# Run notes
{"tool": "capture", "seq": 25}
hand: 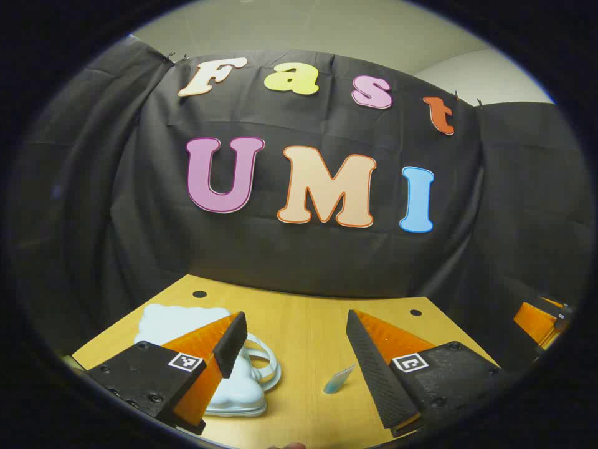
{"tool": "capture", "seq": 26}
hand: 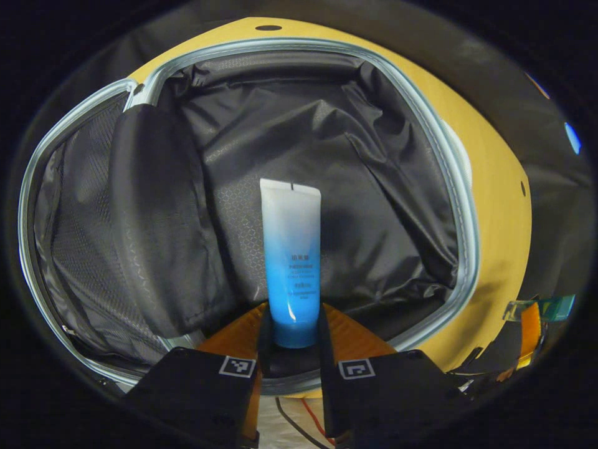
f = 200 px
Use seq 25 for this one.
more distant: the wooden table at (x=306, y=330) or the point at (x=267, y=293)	The point at (x=267, y=293).
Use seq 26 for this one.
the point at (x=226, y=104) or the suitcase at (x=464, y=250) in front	The suitcase at (x=464, y=250).
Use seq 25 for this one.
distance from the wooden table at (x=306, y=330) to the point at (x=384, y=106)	80.6 cm.
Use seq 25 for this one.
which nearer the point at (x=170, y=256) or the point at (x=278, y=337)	The point at (x=278, y=337).
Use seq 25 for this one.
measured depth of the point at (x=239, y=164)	54.5 cm.
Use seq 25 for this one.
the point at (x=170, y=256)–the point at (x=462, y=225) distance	115.0 cm.
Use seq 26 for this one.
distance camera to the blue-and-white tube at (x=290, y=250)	11.8 cm.
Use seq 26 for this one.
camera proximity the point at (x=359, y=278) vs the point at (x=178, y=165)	The point at (x=178, y=165).
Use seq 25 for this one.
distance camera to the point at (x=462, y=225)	61.0 cm.
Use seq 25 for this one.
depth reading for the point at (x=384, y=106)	51.7 cm.
